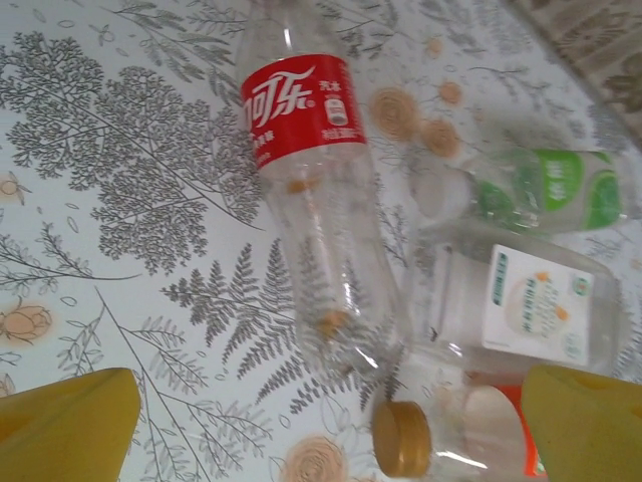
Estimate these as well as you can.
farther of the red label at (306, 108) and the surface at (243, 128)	the surface at (243, 128)
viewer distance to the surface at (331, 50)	197 millimeters
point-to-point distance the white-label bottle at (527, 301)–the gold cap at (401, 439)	110 millimeters
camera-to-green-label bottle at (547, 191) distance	243 millimeters
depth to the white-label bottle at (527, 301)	235 millimeters
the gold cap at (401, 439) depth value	208 millimeters
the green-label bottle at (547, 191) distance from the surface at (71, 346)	284 millimeters
